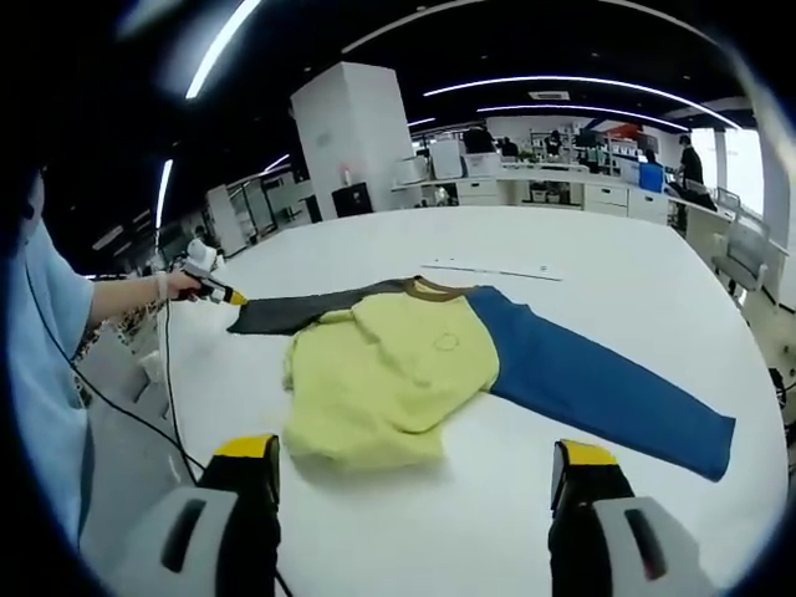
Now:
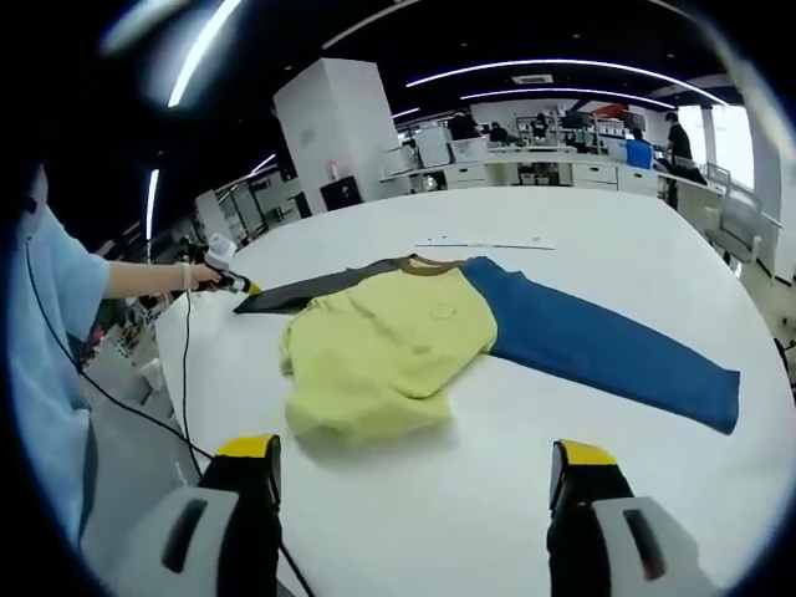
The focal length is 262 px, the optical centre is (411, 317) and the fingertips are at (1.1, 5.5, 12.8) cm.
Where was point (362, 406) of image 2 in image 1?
[357, 439]
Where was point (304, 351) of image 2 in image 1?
[305, 373]
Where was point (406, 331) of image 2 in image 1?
[408, 360]
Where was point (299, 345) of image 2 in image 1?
[301, 365]
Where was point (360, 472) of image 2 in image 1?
[354, 499]
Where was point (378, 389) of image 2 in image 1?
[375, 424]
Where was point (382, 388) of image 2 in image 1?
[379, 423]
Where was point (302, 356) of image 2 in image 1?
[303, 378]
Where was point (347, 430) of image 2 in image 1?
[342, 460]
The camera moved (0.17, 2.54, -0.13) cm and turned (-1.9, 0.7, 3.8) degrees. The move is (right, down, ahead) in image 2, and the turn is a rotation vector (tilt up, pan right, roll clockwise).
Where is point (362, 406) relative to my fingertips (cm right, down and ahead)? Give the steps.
In image 1: (357, 439)
Lens distortion: too large to triangulate
Depth ≈ 19.1 cm
Right of the camera ≈ -3.8 cm
Down from the camera ≈ 6.9 cm
From the fingertips = (right, down, depth) - fingertips = (-3.8, 6.9, 19.1) - (1.1, 5.5, 12.8) = (-4.9, 1.4, 6.3) cm
Would the fingertips close on that exact spot? no
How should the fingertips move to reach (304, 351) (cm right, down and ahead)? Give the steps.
In image 1: (305, 373)
Lens distortion: too large to triangulate
Depth ≈ 31.3 cm
Right of the camera ≈ -13.7 cm
Down from the camera ≈ 4.4 cm
From the fingertips = (right, down, depth) - fingertips = (-13.7, 4.4, 31.3) - (1.1, 5.5, 12.8) = (-14.8, -1.1, 18.5) cm
Would the fingertips close on that exact spot? no
